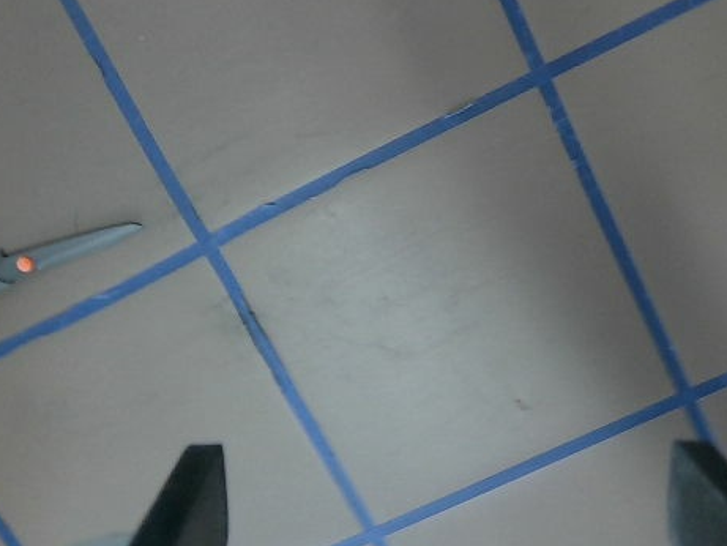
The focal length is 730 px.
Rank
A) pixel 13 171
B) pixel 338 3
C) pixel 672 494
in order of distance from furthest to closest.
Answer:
1. pixel 13 171
2. pixel 338 3
3. pixel 672 494

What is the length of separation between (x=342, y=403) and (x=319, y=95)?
0.670ft

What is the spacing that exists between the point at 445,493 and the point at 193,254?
0.235 meters

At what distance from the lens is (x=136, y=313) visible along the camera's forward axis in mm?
495

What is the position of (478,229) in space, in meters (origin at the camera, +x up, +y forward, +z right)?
(0.028, 0.467, 0.074)

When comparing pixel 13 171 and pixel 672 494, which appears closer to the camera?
pixel 672 494

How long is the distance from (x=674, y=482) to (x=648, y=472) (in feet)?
1.259

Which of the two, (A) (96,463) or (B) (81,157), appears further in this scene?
(A) (96,463)

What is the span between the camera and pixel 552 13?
437mm

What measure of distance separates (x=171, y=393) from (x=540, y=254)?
0.870 ft

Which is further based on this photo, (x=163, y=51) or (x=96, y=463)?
(x=96, y=463)

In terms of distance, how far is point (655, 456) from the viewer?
49.1cm

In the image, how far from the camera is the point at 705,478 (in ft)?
0.425

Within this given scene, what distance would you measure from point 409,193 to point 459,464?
189 millimetres

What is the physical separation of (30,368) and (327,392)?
0.670ft

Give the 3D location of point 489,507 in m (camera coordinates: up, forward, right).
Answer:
(-0.161, 0.506, 0.087)

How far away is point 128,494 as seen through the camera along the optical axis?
1.717ft

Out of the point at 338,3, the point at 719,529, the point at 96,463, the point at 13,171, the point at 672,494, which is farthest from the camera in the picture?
the point at 96,463

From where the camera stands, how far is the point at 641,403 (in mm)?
484

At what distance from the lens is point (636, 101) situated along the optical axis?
0.444 metres

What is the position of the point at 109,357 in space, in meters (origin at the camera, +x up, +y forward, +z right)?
(-0.057, 0.504, -0.172)

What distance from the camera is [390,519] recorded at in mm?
512

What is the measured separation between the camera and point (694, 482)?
13.4 centimetres
